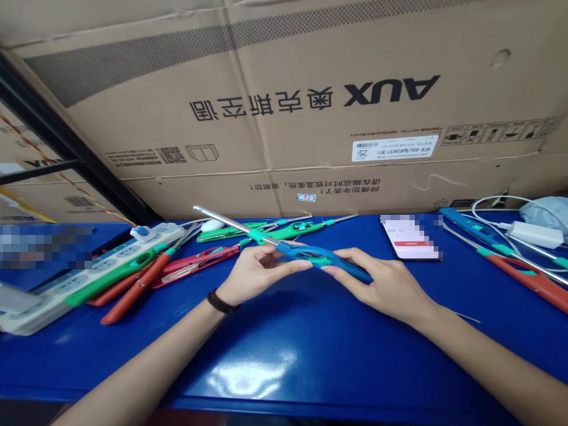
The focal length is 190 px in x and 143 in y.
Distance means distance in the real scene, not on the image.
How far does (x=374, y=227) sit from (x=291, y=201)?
210 mm

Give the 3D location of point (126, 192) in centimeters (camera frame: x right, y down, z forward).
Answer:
(-39.2, -6.8, 52.9)

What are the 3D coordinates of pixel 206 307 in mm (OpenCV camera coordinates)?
(-85, 142, 225)

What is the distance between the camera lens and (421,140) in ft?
1.011

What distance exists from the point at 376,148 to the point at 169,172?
1.438 ft

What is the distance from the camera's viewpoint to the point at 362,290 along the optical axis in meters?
0.195

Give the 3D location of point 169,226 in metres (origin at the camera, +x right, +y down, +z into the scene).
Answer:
(-0.270, 0.044, 0.490)

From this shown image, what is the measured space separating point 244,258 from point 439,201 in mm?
462

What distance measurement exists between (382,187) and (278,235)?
26.7 cm

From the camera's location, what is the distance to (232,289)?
230 mm

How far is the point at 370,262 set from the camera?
0.195 meters

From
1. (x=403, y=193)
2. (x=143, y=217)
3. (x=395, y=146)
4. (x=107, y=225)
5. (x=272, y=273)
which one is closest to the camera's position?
(x=272, y=273)

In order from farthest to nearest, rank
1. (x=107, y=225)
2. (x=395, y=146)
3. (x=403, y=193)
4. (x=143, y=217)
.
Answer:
1. (x=107, y=225)
2. (x=143, y=217)
3. (x=403, y=193)
4. (x=395, y=146)

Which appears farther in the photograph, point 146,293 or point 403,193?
point 403,193

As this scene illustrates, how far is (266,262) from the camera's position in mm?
267

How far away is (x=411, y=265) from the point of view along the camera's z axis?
301 millimetres

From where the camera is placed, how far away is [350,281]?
0.201 m

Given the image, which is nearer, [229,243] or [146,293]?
[146,293]

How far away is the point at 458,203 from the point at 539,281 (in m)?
0.240

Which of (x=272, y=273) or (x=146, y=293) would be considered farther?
(x=146, y=293)

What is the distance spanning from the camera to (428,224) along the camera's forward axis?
39.1 centimetres

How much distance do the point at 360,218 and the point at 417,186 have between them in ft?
0.503

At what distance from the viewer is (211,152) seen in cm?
39.2
